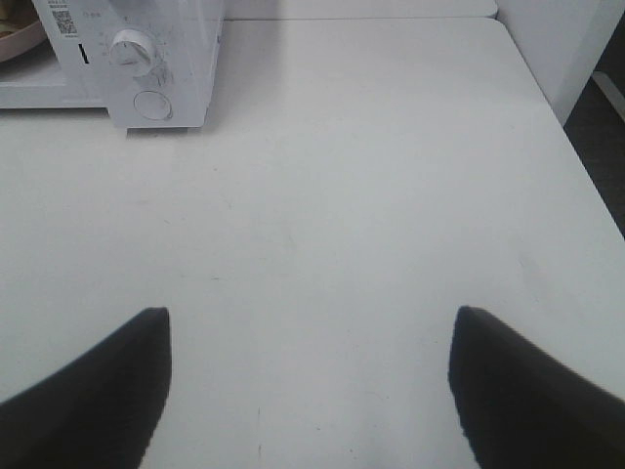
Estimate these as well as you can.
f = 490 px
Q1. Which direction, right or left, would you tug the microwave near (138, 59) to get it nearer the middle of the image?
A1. right

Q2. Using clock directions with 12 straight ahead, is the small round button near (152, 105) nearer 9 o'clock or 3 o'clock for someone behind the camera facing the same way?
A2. 9 o'clock

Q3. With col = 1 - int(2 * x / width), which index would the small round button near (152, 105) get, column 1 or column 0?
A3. column 1

